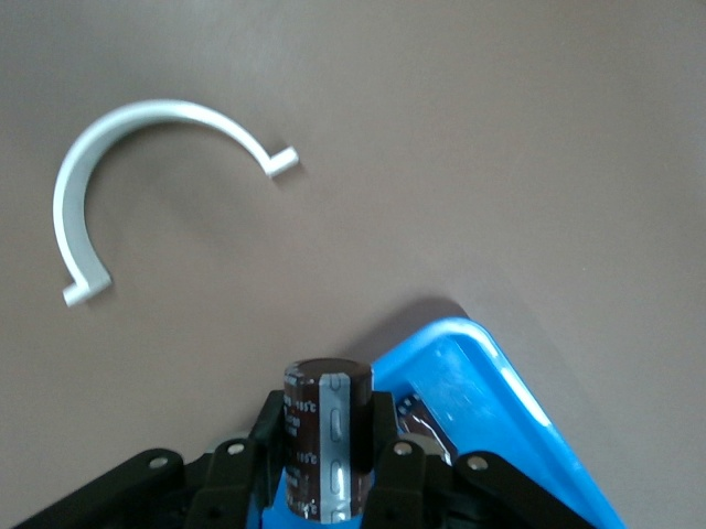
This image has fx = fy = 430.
Question: Of the upright dark electrolytic capacitor @ <325, 440> and the white C-shaped clip @ <143, 110>, which one is farther from the camera?
Answer: white C-shaped clip

Question: From the viewpoint of this shot, is the surface at <317, 139> under 20 inches away?
Answer: yes

Question: For this image, determine the depth of the surface at <478, 174>. (in inches) Leave out the unit.
Answer: 13

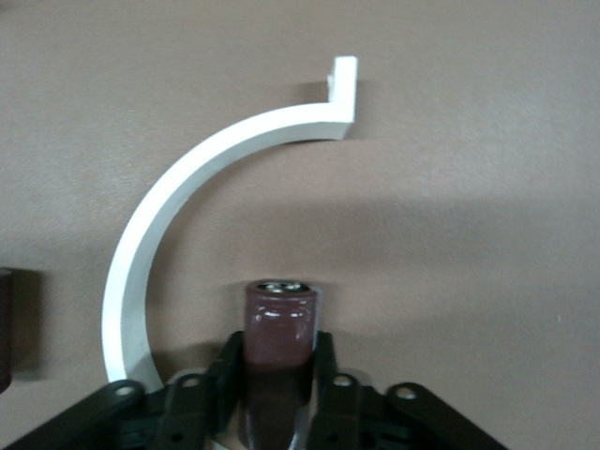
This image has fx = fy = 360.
Question: From the viewpoint of this shot, is the dark brown electrolytic capacitor @ <278, 337> under 3 inches away?
Answer: no

Question: For this image, determine the depth of the surface at <169, 147>. (in inches) Leave out the unit.
Answer: 6

